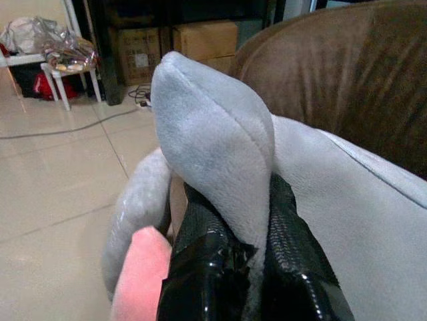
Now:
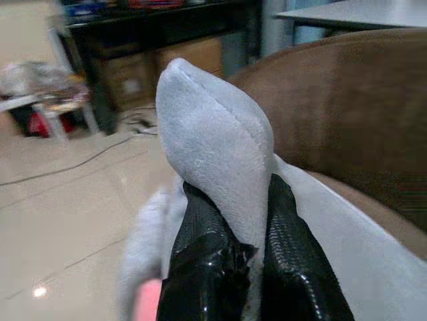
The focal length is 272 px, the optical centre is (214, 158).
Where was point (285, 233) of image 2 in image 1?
on the gripper
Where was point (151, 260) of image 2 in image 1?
[146, 208]
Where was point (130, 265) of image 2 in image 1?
[122, 214]
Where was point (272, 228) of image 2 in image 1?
on the gripper
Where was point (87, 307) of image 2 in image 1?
[70, 265]
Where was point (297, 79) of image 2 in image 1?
[324, 41]
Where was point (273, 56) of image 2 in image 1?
[301, 16]
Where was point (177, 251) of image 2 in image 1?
on the gripper
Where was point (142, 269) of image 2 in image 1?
[135, 217]
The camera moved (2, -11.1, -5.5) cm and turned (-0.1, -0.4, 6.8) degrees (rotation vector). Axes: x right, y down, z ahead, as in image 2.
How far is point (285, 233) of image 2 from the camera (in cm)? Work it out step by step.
Match in image 1: it moves with the camera, so can't triangulate
Depth by eye ≈ 6.0 cm
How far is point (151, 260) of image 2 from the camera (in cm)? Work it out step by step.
Match in image 1: (146, 208)
Lens distortion: small
Corrected for the turn = (146, 208) rotated by (0.1, 0.4, -6.8) degrees = (154, 215)
Shift in y = 215 - 260 = -45 px
Pixels from centre = 215 - 158 = 57 px
Depth = (focal length × move down - pixels from centre × move ahead) / shift = (272 × (-11.1) - 57 × (-5.5)) / (-45) = (-3019.2 - (-313.5)) / (-45) = -2705.7 / (-45) = 60.1 cm
